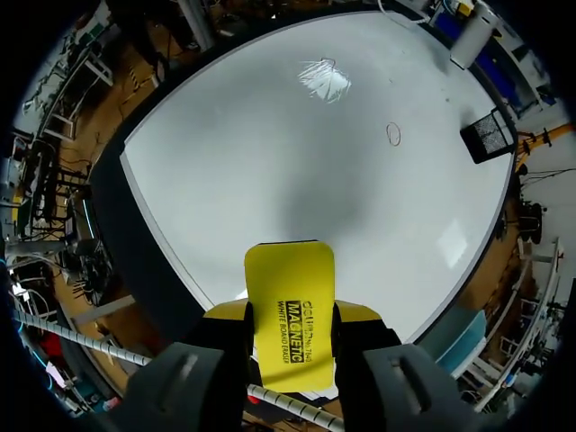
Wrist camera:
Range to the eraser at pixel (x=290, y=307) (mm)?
roughly 92 mm
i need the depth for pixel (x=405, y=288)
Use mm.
roughly 216 mm
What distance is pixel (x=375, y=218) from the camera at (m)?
roughly 0.220 m
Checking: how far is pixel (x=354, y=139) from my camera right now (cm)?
roughly 22.4 cm
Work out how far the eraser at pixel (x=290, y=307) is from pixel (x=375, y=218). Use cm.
roughly 17.2 cm
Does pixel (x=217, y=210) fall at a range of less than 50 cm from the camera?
yes
